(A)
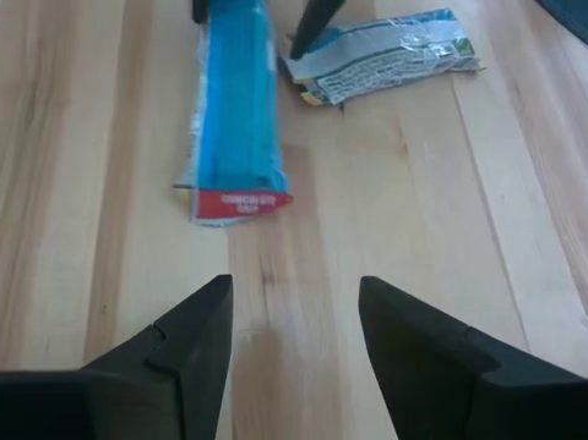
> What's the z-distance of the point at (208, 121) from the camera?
0.14 m
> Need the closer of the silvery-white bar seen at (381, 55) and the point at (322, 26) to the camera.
The point at (322, 26)
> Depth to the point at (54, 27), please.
0.15 m
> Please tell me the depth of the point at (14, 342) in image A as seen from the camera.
0.11 m
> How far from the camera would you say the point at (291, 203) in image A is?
0.16 m
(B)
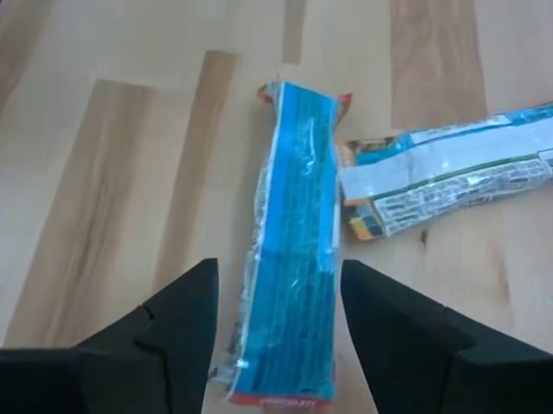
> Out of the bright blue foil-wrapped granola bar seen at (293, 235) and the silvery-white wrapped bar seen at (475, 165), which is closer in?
The bright blue foil-wrapped granola bar
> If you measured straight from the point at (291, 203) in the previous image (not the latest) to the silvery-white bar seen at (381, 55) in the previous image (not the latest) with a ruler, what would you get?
0.09 m
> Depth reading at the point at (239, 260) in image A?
0.14 m
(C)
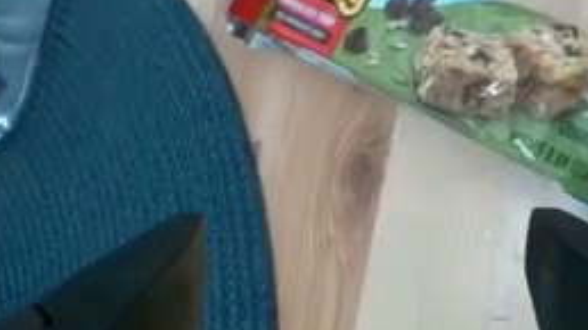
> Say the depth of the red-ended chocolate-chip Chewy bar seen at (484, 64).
0.17 m
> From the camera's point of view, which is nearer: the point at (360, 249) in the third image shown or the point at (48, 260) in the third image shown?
The point at (360, 249) in the third image shown
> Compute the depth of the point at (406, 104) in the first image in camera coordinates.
0.21 m
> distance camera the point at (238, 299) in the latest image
0.22 m
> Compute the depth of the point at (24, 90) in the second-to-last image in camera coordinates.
0.15 m
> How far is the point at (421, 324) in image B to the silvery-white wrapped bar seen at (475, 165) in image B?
0.10 m
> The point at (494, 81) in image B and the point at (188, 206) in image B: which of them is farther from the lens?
The point at (494, 81) in image B
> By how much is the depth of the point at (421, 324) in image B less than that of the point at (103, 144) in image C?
0.20 m
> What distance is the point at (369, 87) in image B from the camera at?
0.18 m
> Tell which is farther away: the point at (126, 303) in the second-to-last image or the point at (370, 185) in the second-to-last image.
The point at (370, 185) in the second-to-last image
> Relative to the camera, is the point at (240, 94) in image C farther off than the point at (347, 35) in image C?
Yes
